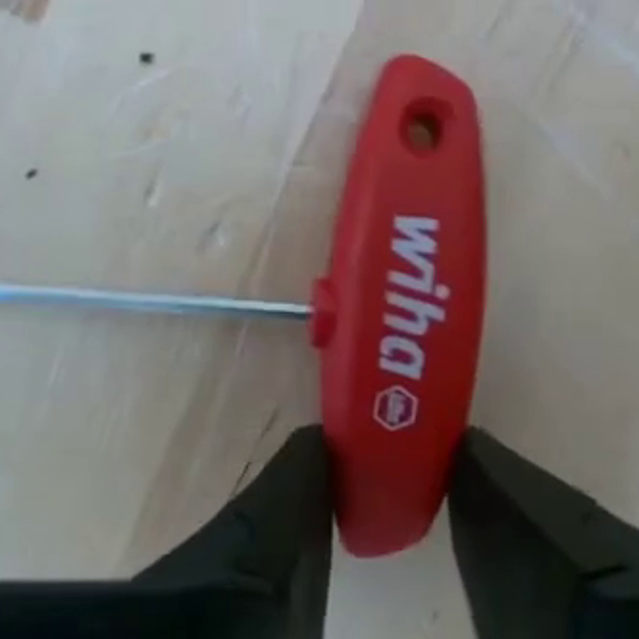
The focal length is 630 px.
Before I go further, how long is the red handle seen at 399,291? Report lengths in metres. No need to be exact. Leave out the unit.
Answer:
0.07
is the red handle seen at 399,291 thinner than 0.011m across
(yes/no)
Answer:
No
